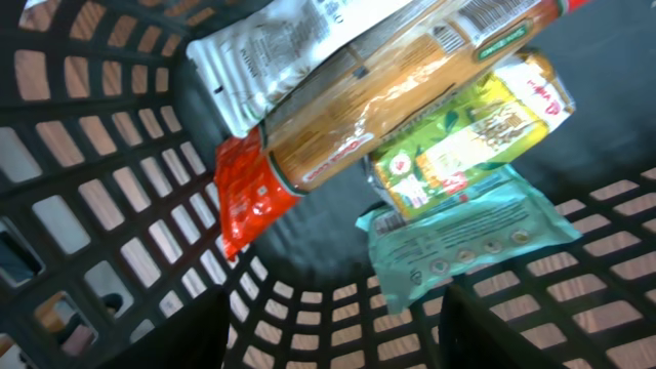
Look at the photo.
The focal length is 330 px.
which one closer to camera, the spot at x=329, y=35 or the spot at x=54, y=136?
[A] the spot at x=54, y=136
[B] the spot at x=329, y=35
[A] the spot at x=54, y=136
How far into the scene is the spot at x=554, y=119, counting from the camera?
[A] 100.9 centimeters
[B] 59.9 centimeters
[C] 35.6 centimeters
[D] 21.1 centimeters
[D] 21.1 centimeters
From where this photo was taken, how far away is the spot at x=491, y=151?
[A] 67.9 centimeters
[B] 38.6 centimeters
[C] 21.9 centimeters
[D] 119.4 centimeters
[C] 21.9 centimeters
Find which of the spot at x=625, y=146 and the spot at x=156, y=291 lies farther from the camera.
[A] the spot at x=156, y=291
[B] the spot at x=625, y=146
[B] the spot at x=625, y=146
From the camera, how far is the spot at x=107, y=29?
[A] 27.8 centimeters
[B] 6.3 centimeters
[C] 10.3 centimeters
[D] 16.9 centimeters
[D] 16.9 centimeters
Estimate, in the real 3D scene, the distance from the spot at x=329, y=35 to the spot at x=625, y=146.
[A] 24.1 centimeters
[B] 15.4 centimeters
[A] 24.1 centimeters
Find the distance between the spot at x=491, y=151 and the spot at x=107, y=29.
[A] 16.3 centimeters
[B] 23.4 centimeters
[B] 23.4 centimeters
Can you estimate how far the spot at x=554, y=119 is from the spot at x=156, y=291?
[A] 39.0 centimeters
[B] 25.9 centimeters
[B] 25.9 centimeters
